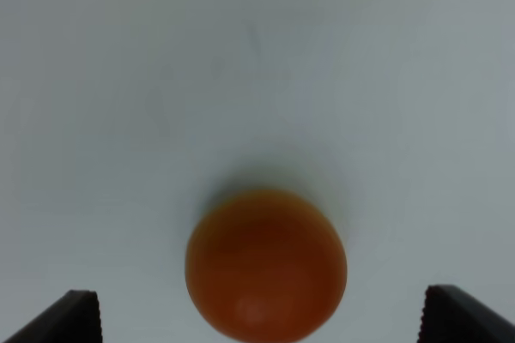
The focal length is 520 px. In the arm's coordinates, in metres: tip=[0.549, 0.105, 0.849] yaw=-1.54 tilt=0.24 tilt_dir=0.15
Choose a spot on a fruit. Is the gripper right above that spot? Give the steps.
Fruit: at (265, 266)
Going straight down, the gripper lands at: (259, 217)
Gap right in the image ~ 0.002 m
Gap up in the image ~ -0.018 m
Image right, in the arm's axes = (cos(yaw), sin(yaw)) = (cos(-1.54), sin(-1.54)) = (0.031, -1.000)
Image up, in the arm's axes = (-sin(yaw), cos(yaw)) = (1.000, 0.031)
Move = gap right * image right + gap up * image up = 0.002 * (0.031, -1.000) + (-0.018) * (1.000, 0.031) = (-0.018, -0.003) m
Goal = tip + move = (0.549, 0.105) + (-0.018, -0.003) = (0.531, 0.102) m
Distance to move = sqrt((-0.018)**2 + (-0.003)**2) = 0.018 m
Lined up (within 0.02 m)? 0.018 < 0.02, so yes
